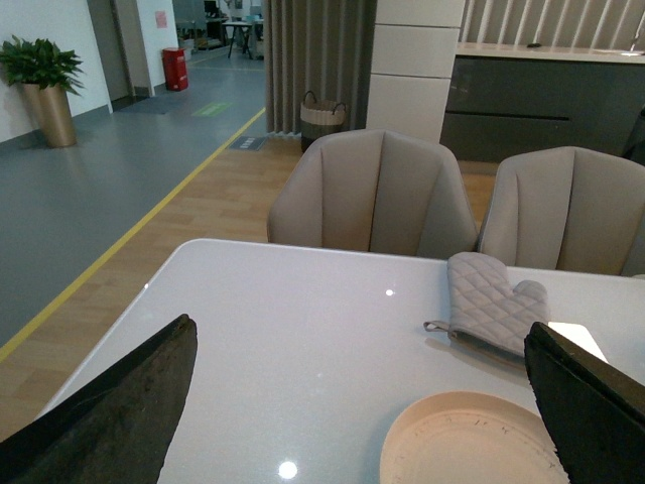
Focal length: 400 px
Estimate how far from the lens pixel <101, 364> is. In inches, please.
Around 20.9 inches.
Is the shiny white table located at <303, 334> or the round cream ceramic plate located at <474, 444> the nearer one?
The round cream ceramic plate.
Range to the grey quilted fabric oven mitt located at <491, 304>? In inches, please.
Around 24.3 inches.
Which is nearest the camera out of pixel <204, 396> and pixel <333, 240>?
Pixel <204, 396>.
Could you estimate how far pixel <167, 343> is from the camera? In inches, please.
Around 3.4 inches.
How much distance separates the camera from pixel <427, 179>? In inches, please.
Around 33.5 inches.
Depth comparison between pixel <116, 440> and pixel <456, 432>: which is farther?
Pixel <456, 432>.
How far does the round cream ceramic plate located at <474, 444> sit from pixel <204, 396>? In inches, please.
Around 12.5 inches.
